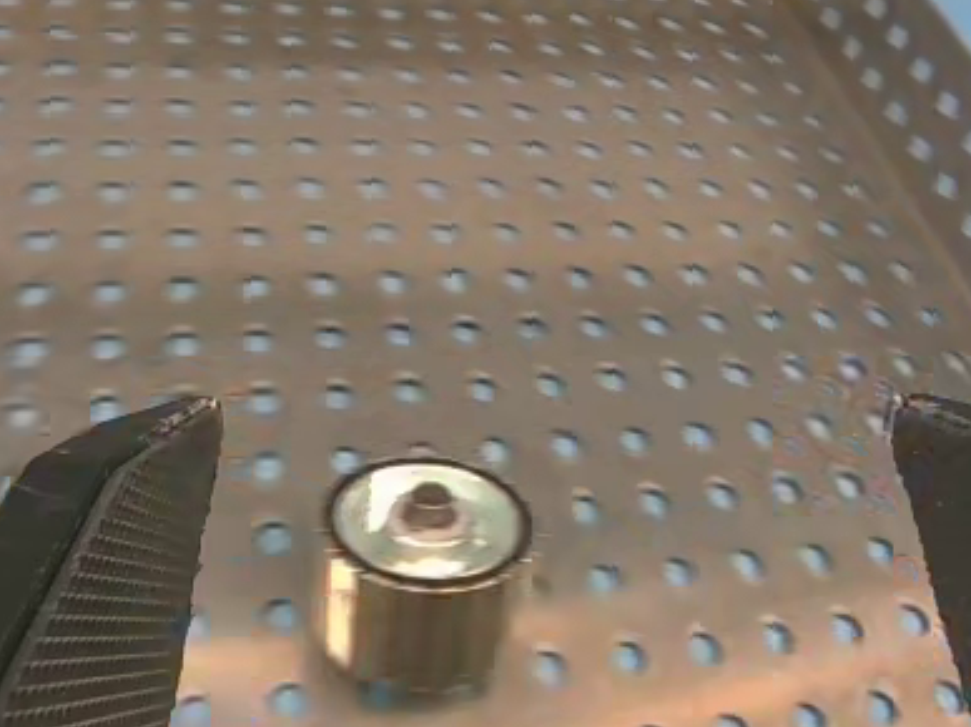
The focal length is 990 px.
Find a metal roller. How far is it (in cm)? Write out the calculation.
Pixel: (427, 540)
Edges: (394, 686), (442, 463)
Size in the image = sqrt((442 - 394)^2 + (686 - 463)^2) = 228 px
Actual size: about 3.9 cm
Distance = focal length * actual size / size in the image = 990 * 3.9 / 228 = 16.9 cm
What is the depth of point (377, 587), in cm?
16.0
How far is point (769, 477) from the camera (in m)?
0.21
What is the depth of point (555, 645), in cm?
18.0
